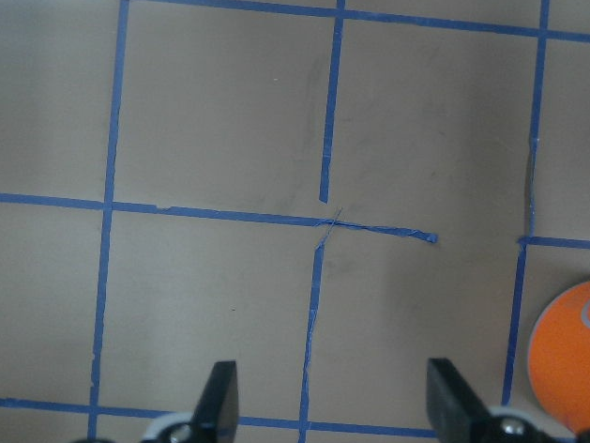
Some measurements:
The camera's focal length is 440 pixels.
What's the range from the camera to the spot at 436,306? 50.6 cm.
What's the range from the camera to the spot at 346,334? 50.6 cm.
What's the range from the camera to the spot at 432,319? 50.7 cm.
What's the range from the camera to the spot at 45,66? 49.0 cm.
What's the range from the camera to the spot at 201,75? 49.3 cm.
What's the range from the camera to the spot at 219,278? 50.1 cm.
